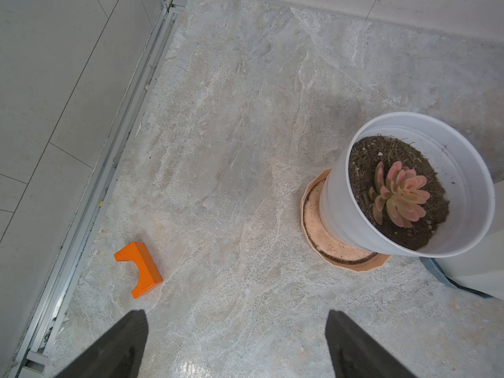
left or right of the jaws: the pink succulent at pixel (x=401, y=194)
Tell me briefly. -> Right, I think.
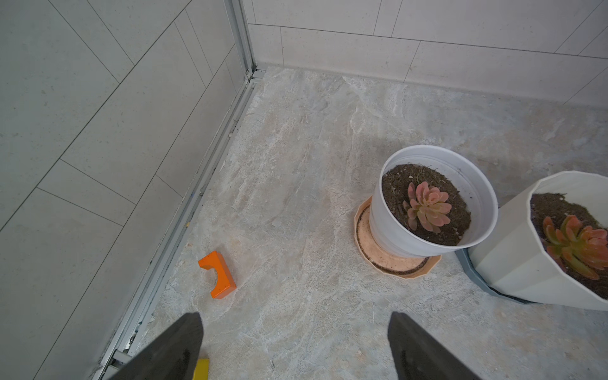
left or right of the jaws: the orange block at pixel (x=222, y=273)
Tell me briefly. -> Left, I think.
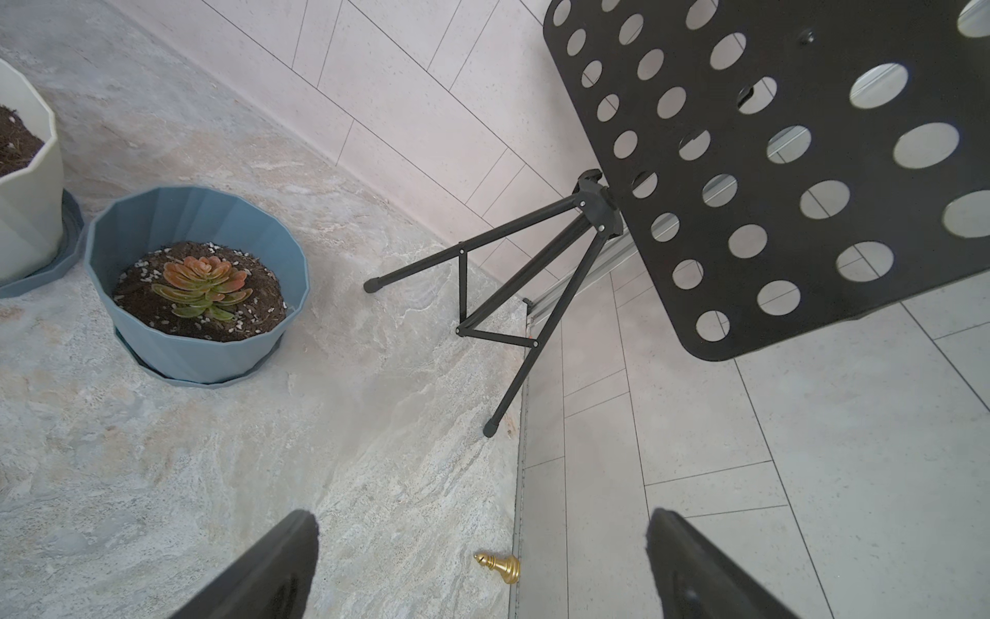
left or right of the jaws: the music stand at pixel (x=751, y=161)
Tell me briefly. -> Right, I think.
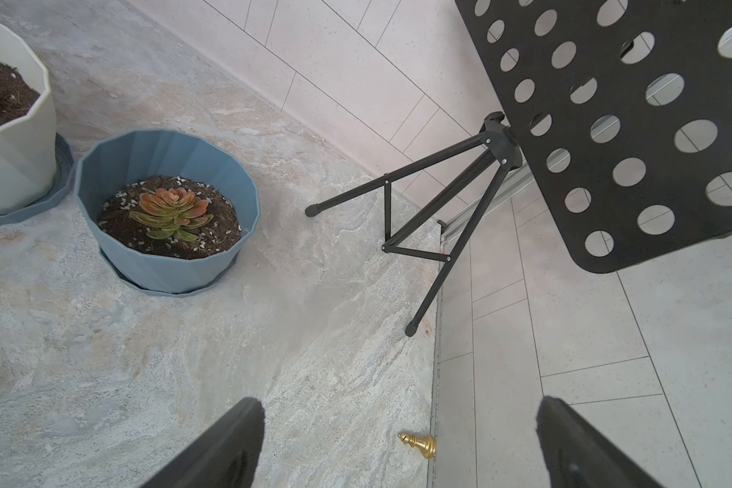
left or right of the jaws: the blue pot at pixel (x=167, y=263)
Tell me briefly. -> Left, I think.
